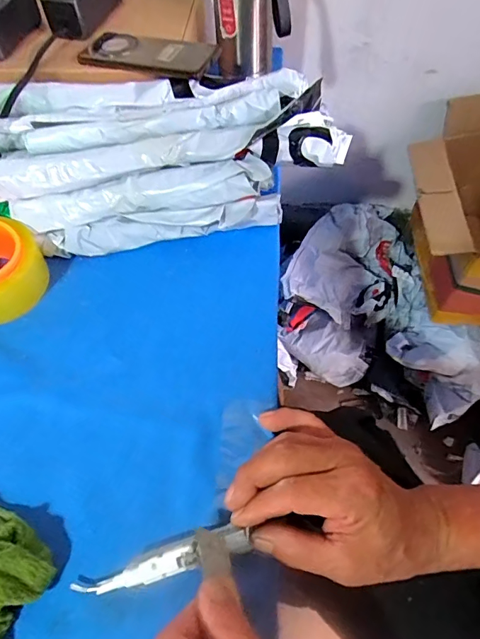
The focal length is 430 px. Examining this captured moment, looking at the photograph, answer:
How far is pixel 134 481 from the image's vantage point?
0.331 metres

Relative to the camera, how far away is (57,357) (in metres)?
0.392

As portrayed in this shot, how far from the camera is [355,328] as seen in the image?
97.6 centimetres

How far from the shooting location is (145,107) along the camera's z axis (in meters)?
0.500

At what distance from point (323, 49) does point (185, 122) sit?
43.9 centimetres

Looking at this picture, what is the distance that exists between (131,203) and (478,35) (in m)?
0.808

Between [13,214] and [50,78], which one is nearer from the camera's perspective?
[13,214]

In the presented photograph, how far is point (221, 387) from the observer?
1.237 ft

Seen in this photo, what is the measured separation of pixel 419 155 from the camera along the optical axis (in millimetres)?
726

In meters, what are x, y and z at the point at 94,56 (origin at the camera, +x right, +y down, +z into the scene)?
(-0.178, -0.321, 0.524)

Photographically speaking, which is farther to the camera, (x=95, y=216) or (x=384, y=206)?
(x=384, y=206)

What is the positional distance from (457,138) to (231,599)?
32.45 inches

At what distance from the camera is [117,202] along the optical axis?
1.438 feet

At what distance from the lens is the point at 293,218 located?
979 mm

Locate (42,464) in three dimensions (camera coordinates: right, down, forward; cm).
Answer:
(-15.7, 11.5, 34.0)

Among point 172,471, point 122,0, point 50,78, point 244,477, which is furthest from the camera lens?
point 122,0

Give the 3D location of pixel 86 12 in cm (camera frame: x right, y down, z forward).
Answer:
(-20.1, -40.1, 56.0)

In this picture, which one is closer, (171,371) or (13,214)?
(171,371)

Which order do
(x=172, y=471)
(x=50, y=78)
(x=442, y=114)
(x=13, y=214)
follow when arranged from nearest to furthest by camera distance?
(x=172, y=471) → (x=13, y=214) → (x=50, y=78) → (x=442, y=114)

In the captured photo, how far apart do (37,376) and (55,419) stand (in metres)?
0.047

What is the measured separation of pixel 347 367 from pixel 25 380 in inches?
29.89

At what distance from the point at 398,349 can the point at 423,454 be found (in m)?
0.248

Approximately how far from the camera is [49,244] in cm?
44.2
